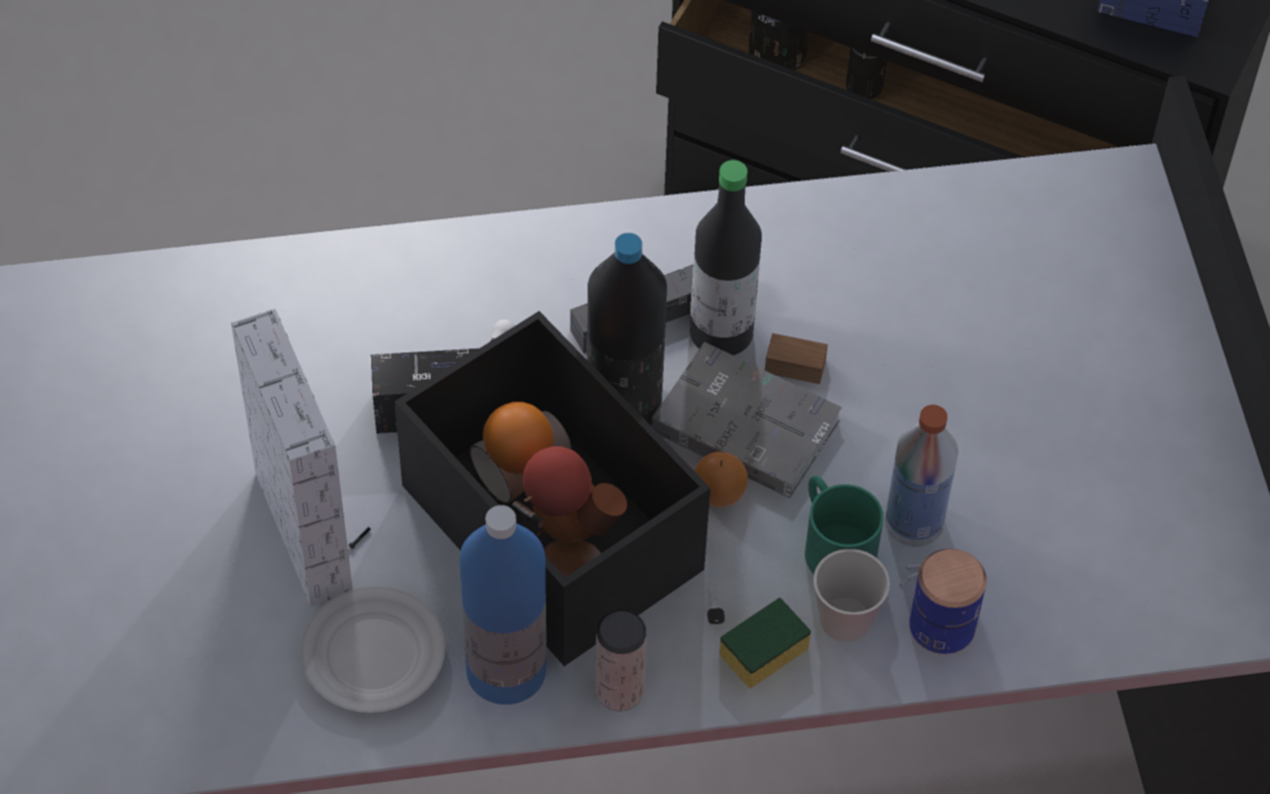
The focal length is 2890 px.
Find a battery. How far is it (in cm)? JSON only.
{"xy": [528, 514], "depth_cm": 317.5}
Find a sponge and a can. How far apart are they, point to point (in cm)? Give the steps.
Sponge: pixel (764, 642), depth ≈ 314.1 cm
Can: pixel (948, 600), depth ≈ 309.3 cm
Offset in the image plane ≈ 20.1 cm
Depth offset = 314.1 - 309.3 = 4.8 cm
Total distance = √(offset in the image plane² + depth offset²) = √(20.1² + 4.8²) = 20.7 cm
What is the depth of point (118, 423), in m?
3.33
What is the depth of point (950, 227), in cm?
352.0
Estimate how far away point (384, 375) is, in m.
3.29
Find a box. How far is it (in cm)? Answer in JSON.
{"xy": [293, 456], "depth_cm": 296.1}
